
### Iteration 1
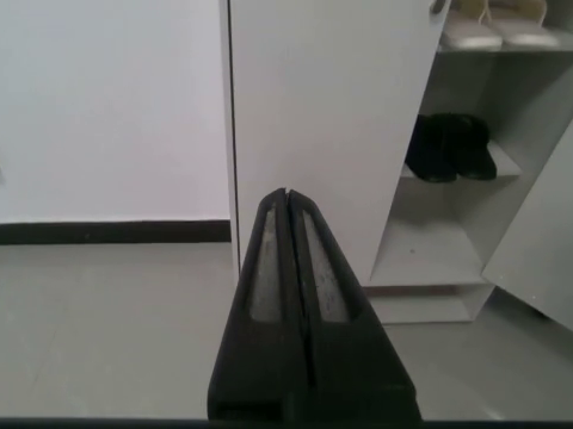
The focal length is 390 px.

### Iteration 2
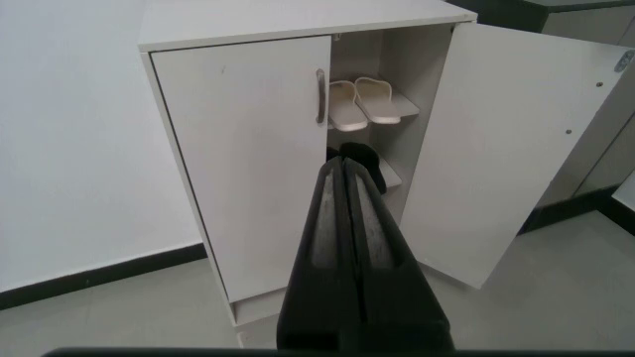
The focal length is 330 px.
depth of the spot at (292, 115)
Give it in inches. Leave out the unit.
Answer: 20.2
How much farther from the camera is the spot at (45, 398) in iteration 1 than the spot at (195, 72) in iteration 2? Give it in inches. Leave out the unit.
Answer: 10.3
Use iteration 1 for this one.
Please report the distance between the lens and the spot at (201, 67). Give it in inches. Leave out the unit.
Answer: 28.3
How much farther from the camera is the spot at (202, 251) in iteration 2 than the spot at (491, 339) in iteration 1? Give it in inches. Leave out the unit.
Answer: 6.9
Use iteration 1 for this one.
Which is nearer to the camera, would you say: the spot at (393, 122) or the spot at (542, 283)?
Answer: spot at (393, 122)
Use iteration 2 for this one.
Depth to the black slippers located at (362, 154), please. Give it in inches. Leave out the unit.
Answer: 33.7
